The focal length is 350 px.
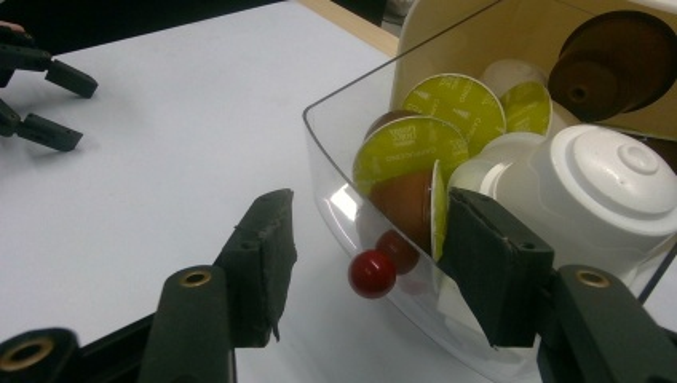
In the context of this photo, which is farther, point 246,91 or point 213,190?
point 246,91

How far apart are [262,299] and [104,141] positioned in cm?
33.4

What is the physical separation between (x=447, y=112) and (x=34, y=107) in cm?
40.4

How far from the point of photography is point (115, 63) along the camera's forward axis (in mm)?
410

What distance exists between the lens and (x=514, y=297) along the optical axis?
0.07 metres

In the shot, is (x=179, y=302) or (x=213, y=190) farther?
(x=213, y=190)

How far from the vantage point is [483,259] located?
0.08 m

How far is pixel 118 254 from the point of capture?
255 millimetres

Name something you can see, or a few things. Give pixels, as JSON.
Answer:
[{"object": "clear drawer", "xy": [336, 171]}]

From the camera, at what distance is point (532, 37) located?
17.6cm

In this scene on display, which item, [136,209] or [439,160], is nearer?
[439,160]

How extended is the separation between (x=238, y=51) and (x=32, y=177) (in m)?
0.27

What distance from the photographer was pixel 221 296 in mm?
62

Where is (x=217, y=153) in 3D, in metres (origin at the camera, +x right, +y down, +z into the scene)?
(-0.114, -0.036, 0.330)

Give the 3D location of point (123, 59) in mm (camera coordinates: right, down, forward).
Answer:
(-259, -159, 417)

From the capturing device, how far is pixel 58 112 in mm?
346

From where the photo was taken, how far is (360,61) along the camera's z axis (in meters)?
0.46

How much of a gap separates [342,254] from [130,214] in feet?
0.57
